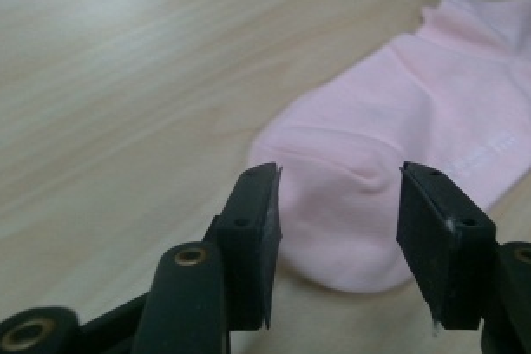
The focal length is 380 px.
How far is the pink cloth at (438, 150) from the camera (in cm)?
16.1
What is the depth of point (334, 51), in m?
0.179
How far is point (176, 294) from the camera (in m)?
0.060
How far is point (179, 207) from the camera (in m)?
0.134
